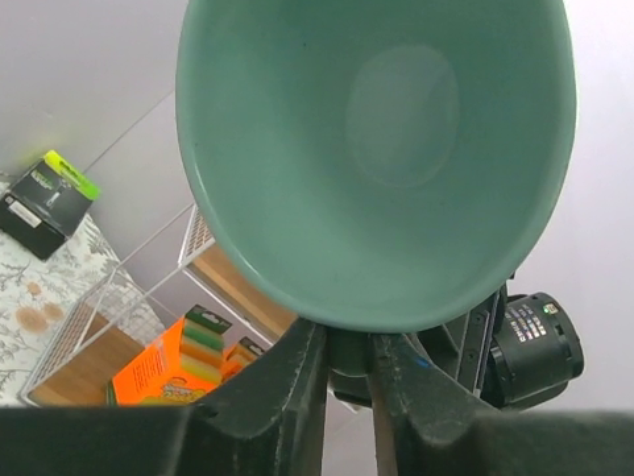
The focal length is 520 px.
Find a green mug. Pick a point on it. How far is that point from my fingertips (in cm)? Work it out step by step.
Where the fingertips would meet: at (348, 316), depth ≈ 14.9 cm
Green mug: at (377, 81), depth ≈ 14.9 cm
Forward = object depth - fingertip depth = 14.9 - 14.9 = 0.0 cm
Right of the fingertips ≈ 0.8 cm
Down from the fingertips ≈ -6.8 cm
Straight-line distance = √(forward² + right² + down²) = √(0.0² + 0.8² + (-6.8)²) = 6.8 cm
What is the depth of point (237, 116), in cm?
13.5
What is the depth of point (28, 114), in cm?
73.1
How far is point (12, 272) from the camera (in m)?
0.665
